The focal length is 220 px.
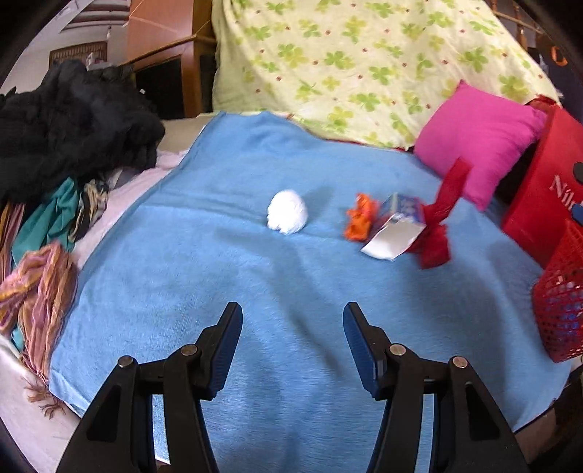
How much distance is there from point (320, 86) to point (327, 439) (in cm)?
101.7

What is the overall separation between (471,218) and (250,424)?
0.49m

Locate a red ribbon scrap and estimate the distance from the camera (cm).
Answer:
(437, 220), 22.8 cm

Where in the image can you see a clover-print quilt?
(364, 54)

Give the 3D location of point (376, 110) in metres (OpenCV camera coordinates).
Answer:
(0.343, -0.563, 0.724)

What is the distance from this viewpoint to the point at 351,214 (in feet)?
0.89

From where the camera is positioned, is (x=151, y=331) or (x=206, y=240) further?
(x=206, y=240)

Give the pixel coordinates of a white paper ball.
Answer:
[287,212]

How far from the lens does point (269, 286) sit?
0.737ft

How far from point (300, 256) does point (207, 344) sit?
188mm

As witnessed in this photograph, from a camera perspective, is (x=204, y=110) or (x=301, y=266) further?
(x=204, y=110)

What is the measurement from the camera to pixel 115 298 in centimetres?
20.0

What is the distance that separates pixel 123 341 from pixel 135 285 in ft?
0.24

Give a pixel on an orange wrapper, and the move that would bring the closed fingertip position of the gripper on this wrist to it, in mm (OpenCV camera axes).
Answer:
(360,217), offset (86, -75, 135)

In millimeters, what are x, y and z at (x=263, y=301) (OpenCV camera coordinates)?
(-27, 49, 211)

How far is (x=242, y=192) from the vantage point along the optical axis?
369 millimetres

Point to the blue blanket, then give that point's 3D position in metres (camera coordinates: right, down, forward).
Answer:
(254, 254), at (-0.042, 0.005, 0.257)

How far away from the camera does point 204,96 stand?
77.1 centimetres

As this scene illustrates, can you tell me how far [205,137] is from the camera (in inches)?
20.87

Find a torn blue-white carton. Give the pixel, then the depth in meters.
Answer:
(395, 229), 0.223 meters

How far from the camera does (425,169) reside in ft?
1.75

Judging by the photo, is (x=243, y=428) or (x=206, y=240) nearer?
(x=243, y=428)

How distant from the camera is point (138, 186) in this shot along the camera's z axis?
1.393ft
